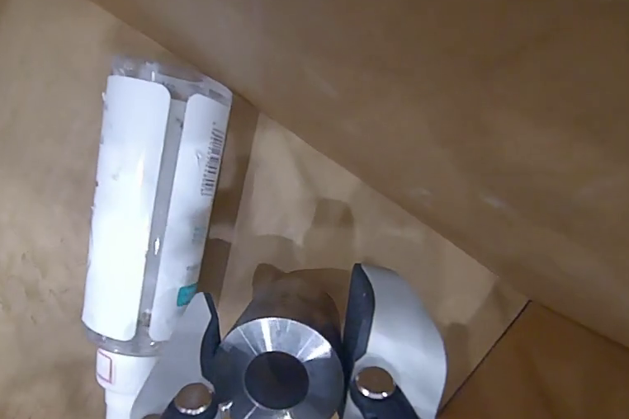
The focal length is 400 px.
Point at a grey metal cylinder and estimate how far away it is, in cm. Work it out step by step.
Position in the image: (281, 374)
Endpoints: (218, 358), (341, 358)
Apparent size = 341 - 218 = 123 px
Real size ~ 3.3 cm
Depth = focal length * real size / apparent size = 400 * 3.3 / 123 = 10.7 cm
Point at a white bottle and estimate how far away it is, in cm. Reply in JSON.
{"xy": [163, 114], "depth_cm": 11.1}
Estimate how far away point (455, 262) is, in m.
0.174
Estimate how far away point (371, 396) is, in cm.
8.3
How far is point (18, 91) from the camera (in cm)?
14.6
